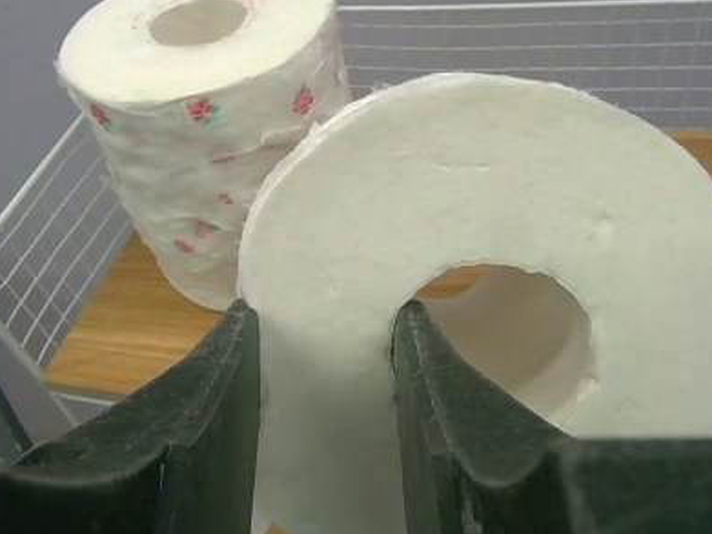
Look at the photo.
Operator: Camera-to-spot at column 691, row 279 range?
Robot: about 0.136 m
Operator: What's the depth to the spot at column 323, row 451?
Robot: about 0.147 m
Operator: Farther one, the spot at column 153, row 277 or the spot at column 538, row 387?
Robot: the spot at column 153, row 277
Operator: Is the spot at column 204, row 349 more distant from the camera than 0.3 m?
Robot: no
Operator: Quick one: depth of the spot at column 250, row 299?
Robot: about 0.137 m
